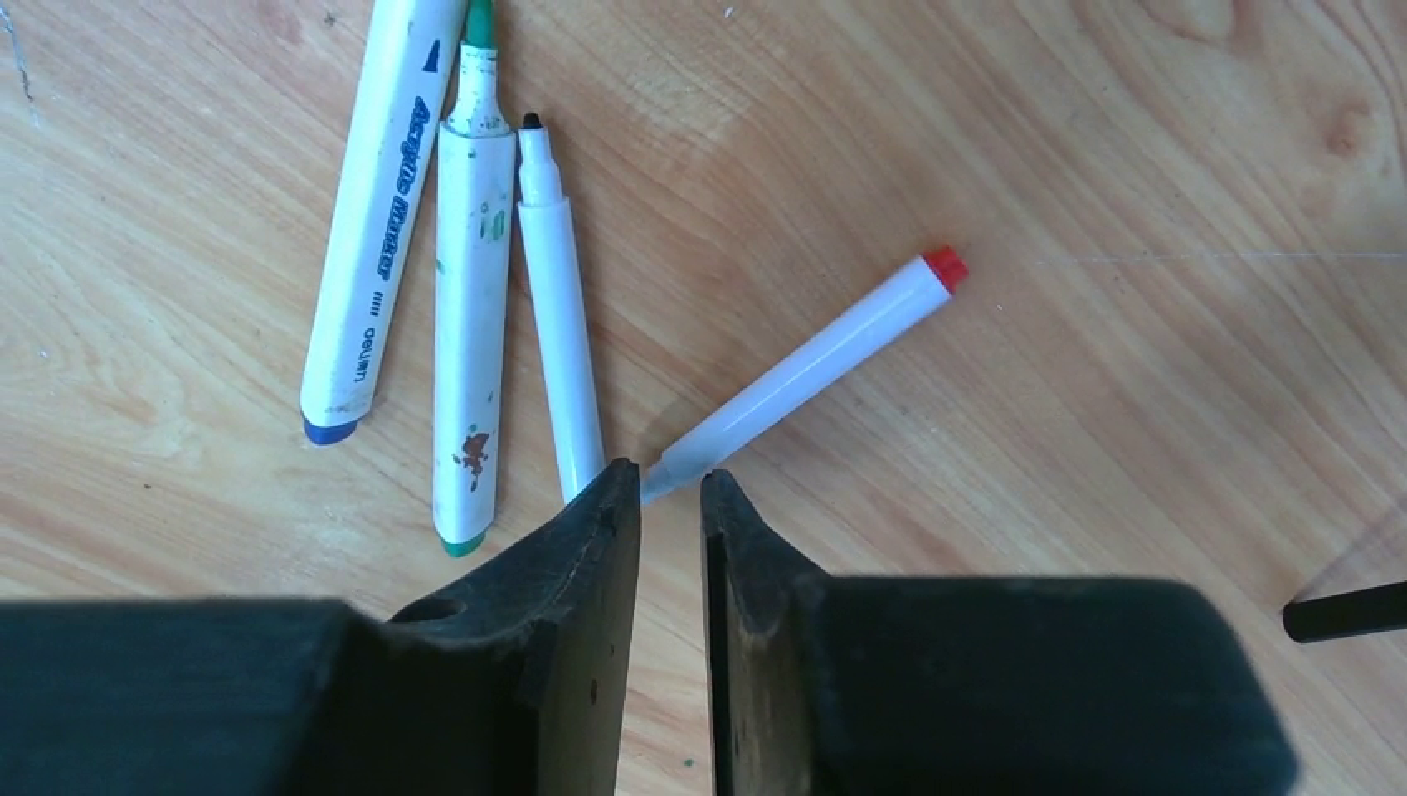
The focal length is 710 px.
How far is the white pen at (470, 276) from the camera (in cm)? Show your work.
Actual size ≈ 1.2 cm
Edge pixels: (437, 276), (506, 278)
Size in the image = sqrt((506 - 437)^2 + (278 - 276)^2) = 69 px
Distance from the camera = focal length * actual size / size in the image = 710 * 1.2 / 69 = 12.3 cm
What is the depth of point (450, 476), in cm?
14.6
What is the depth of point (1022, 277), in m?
0.138
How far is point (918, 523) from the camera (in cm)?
17.1
